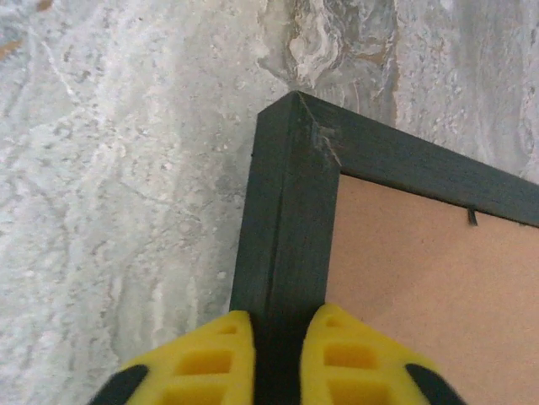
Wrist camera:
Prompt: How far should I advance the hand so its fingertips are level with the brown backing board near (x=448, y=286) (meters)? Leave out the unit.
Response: 0.032

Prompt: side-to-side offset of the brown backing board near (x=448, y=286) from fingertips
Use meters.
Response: 0.068 to the right

